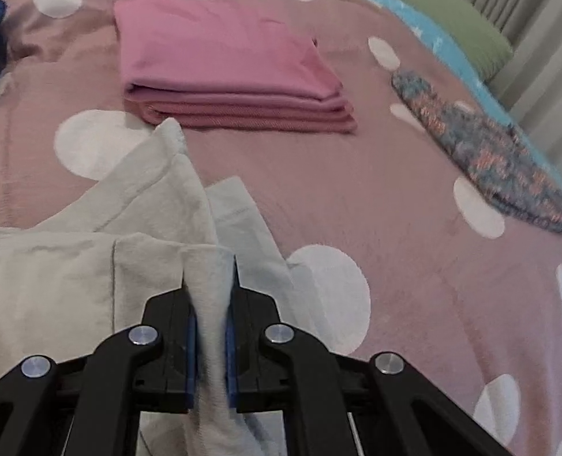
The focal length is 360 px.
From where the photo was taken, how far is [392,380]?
71 millimetres

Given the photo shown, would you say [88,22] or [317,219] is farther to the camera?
[88,22]

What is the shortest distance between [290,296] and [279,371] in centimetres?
10.8

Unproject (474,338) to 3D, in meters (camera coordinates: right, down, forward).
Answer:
(0.151, 0.088, 0.234)

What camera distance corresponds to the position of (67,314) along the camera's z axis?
0.375 ft

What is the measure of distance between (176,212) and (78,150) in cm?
11.6

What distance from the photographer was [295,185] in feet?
0.818

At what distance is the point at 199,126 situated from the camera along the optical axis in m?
0.248

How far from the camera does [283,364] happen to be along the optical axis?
8.0 cm

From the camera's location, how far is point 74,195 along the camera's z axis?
0.593 ft

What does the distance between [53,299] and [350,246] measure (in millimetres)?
181

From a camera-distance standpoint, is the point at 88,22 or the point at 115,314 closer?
the point at 115,314

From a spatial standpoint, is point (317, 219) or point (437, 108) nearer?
point (317, 219)

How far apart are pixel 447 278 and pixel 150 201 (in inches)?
8.73

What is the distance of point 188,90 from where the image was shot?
23.0 cm

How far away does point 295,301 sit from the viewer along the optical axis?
7.32 inches

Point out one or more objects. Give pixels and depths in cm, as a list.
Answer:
- pink polka-dot bedspread (418, 170): 31.4 cm
- folded pink garment (228, 67): 25.5 cm
- green cushion (430, 3): 74.1 cm
- floral cloth (482, 146): 38.8 cm

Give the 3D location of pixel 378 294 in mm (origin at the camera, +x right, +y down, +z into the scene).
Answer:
(65, 44, 225)
